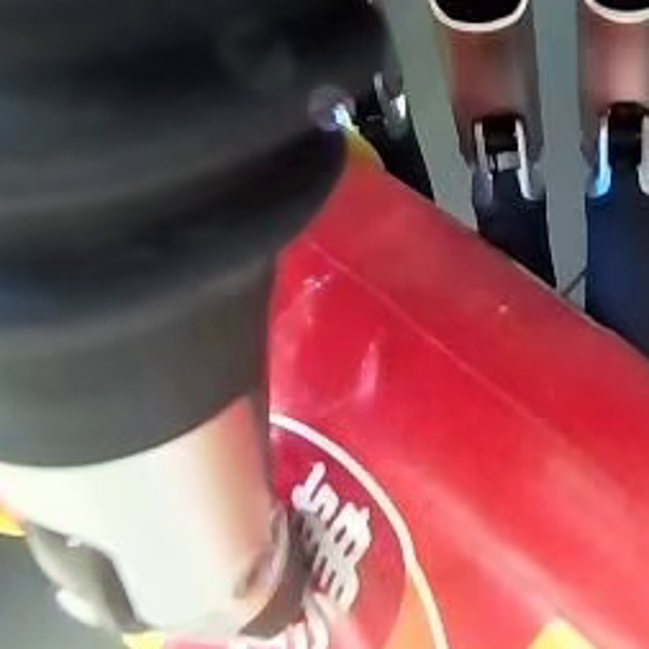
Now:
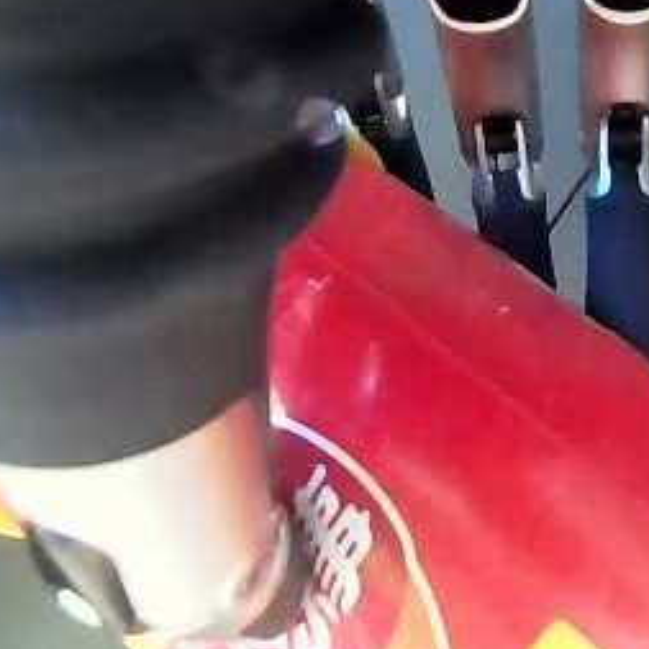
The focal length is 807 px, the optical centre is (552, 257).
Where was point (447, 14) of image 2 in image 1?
on the gripper
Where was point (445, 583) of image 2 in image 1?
moved
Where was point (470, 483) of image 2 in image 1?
moved
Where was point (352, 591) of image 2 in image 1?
moved
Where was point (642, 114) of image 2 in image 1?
on the gripper
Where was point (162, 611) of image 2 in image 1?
on the gripper
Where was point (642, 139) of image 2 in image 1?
on the gripper
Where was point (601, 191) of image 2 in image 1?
on the gripper
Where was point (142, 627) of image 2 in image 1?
on the gripper
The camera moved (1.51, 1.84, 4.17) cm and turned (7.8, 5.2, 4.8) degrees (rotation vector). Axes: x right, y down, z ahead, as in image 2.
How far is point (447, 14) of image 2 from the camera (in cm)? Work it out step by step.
In image 1: it moves with the camera, so can't triangulate
Estimated depth ≈ 14.1 cm
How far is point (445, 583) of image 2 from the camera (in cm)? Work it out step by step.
In image 1: it moved, so can't triangulate
Estimated depth ≈ 10.7 cm
